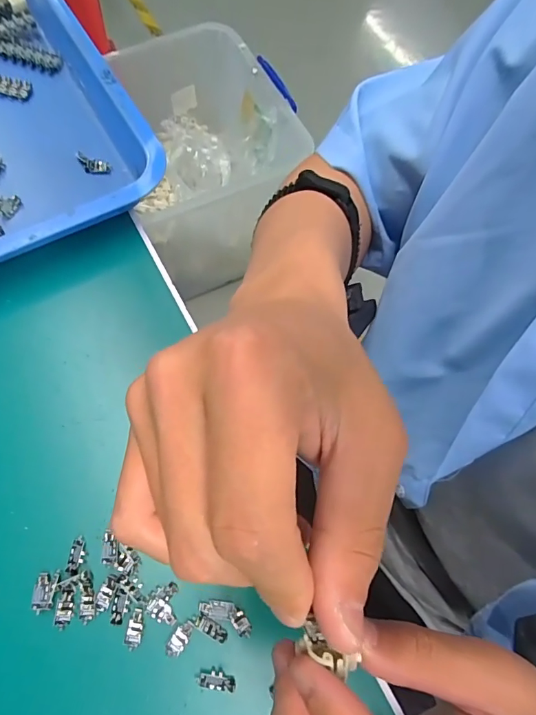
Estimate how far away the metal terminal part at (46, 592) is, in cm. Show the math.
Endpoints: (49, 572), (38, 614)
Physical span ≈ 3.0 cm
Span in the image = √((49 − 38)² + (614 − 572)²) = 43 px
Focal length ≈ 420 px
Distance = focal length × physical span ÷ span in the image = 420 × 3.0 ÷ 43 = 29.3 cm
